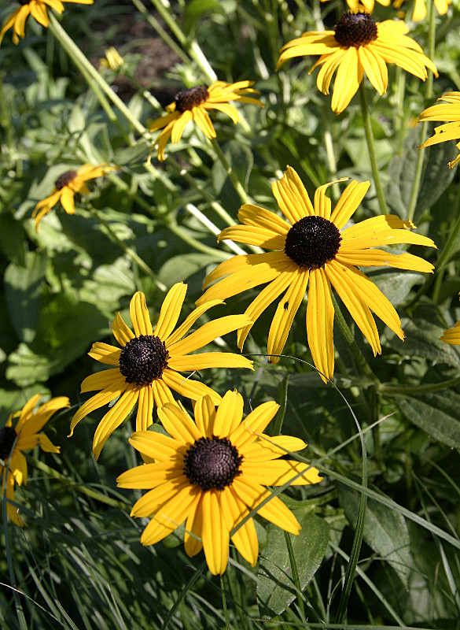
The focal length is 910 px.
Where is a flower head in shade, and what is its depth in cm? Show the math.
Pixel: (314, 265)
Endpoints: (211, 272), (428, 263)
Size in pixels = √((428 - 211)² + (272 - 263)²) = 217 px
Physical size ≈ 7.2 cm
Distance from the camera = focal length · physical size / size in pixels = 910 · 7.2 / 217 = 30.2 cm
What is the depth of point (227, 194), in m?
0.427
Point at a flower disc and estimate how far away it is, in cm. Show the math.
Pixel: (212, 463)
Endpoints: (184, 468), (242, 457)
Size in pixels = √((242 - 184)² + (468 - 457)²) = 59 px
Physical size ≈ 1.8 cm
Distance from the camera = focal length · physical size / size in pixels = 910 · 1.8 / 59 = 27.8 cm
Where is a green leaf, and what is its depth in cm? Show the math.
Pixel: (280, 563)
Endpoints: (261, 613), (316, 516)
Size in pixels = √((316 - 261)² + (613 - 516)²) = 112 px
Physical size ≈ 3.8 cm
Distance from the camera = focal length · physical size / size in pixels = 910 · 3.8 / 112 = 30.9 cm
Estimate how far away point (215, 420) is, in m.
0.287
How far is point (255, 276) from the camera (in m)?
0.306
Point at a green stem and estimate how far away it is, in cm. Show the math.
Pixel: (372, 149)
Endpoints: (361, 81), (383, 213)
Size in pixels = √((383 - 361)² + (213 - 81)²) = 134 px
Physical size ≈ 5.0 cm
Distance from the camera = focal length · physical size / size in pixels = 910 · 5.0 / 134 = 34.0 cm
